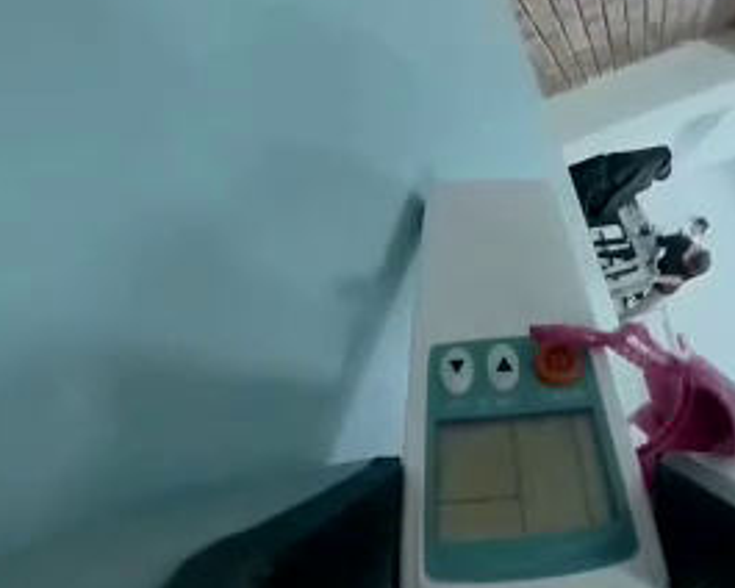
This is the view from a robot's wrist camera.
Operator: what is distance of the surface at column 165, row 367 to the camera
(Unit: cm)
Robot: Around 9.3 cm.
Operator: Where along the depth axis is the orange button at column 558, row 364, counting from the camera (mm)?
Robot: That's 107 mm.
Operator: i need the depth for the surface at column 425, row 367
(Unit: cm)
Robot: 12.1 cm or so.
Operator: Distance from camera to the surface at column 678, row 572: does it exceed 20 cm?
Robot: no
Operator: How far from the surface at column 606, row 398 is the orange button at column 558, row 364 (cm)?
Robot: I'd say 1.6 cm.
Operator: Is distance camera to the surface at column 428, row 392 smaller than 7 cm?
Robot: no
